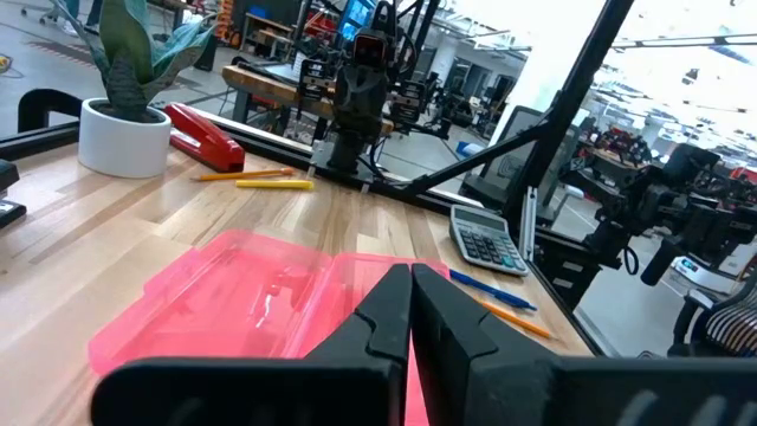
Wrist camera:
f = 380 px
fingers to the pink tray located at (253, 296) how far 297 millimetres
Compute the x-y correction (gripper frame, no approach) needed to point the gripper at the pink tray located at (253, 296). left 134 millimetres, then down 144 millimetres
